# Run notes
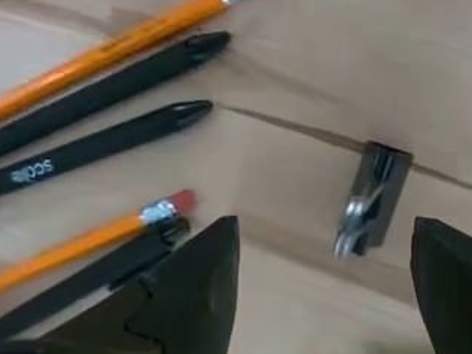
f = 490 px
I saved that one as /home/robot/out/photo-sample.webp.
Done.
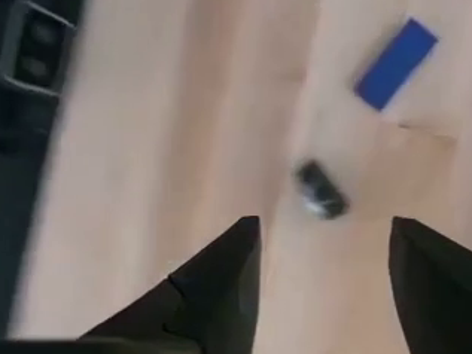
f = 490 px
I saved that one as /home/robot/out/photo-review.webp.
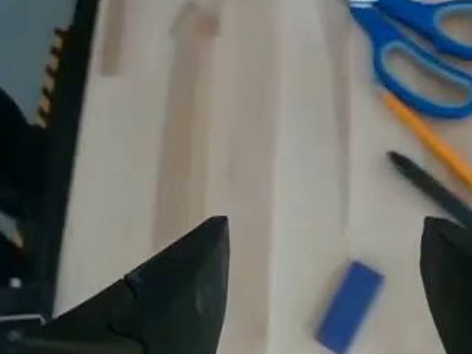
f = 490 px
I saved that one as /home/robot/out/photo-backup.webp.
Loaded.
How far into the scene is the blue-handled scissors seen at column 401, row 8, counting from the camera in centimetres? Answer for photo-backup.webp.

Approx. 30.1 cm.

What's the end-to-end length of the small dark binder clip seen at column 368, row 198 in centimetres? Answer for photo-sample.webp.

Approx. 3.7 cm.

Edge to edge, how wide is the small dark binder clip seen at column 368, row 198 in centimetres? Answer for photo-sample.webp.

Approx. 1.5 cm.

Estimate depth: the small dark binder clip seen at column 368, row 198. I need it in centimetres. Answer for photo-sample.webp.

Approx. 15.4 cm.

